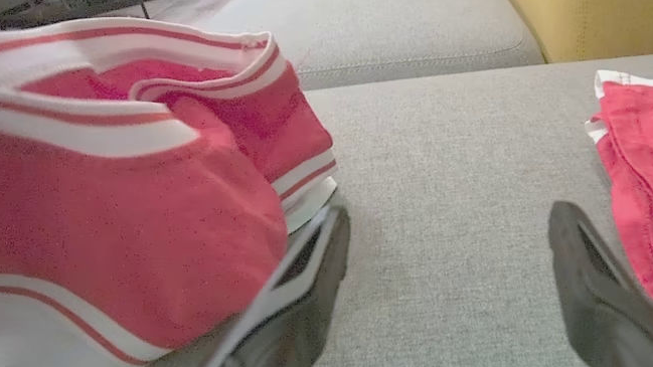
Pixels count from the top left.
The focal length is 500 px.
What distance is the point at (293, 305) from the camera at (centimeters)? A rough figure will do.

8 cm or so.

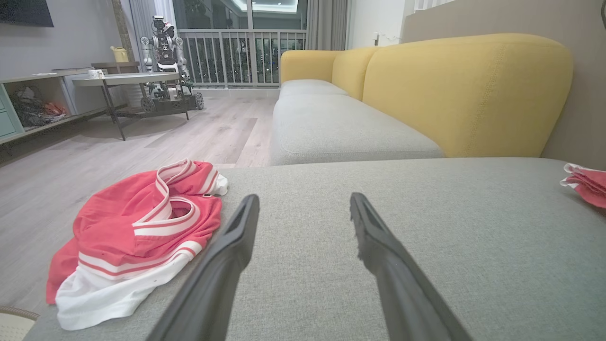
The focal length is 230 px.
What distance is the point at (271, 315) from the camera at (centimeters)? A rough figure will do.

22 cm or so.

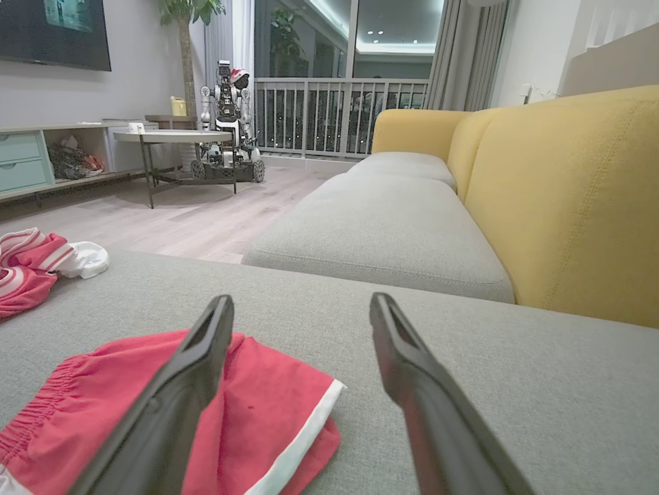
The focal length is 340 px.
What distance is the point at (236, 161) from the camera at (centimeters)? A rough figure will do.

306 cm or so.

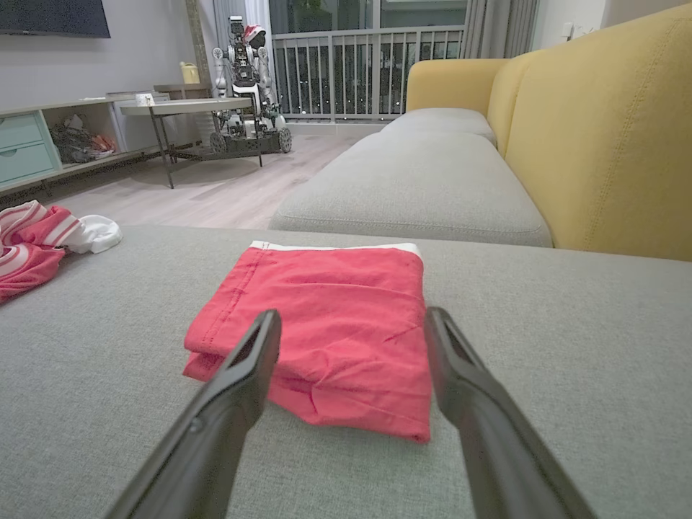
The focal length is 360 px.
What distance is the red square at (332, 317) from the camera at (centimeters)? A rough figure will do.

25 cm or so.

